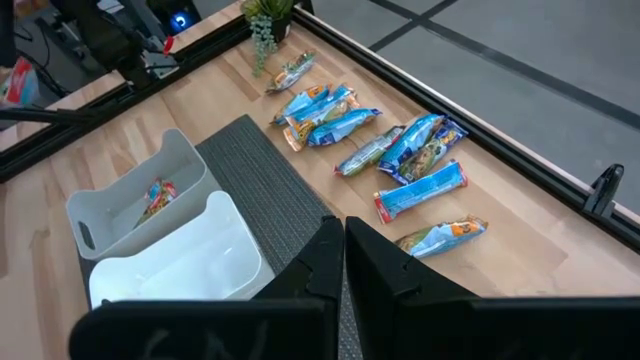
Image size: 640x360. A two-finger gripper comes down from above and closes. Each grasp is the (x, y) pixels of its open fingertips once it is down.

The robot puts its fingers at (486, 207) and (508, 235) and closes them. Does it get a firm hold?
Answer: No

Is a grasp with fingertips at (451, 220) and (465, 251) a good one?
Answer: Yes

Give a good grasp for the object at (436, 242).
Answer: [[437, 222], [455, 256]]

